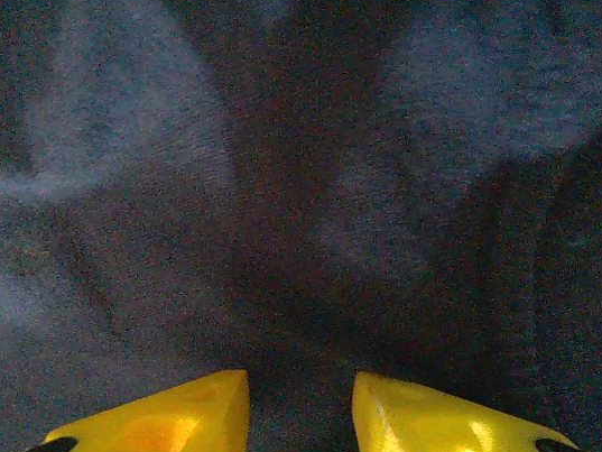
I want the one farther from the camera, point 74,444 or the cloth located at 113,134. Reply in plain English. The cloth located at 113,134 is farther.
How much distance separates the camera from point 141,30? Answer in centimetres. Reply in plain English. That's 7.9 centimetres.
Depth reading at point 170,323? Answer in centimetres. Reply in plain English. Point 170,323 sits about 10.1 centimetres away.
From the viewpoint of this shot, is point 470,370 under 20 centimetres away? True or false? True.
Please estimate how far the cloth located at 113,134 lies from point 470,370. Answer in centimetres. Reply in plain English. It's about 8.4 centimetres.
camera to point 357,330 distance pls
Answer in centimetres. Reply in plain English. It's about 8.6 centimetres away.
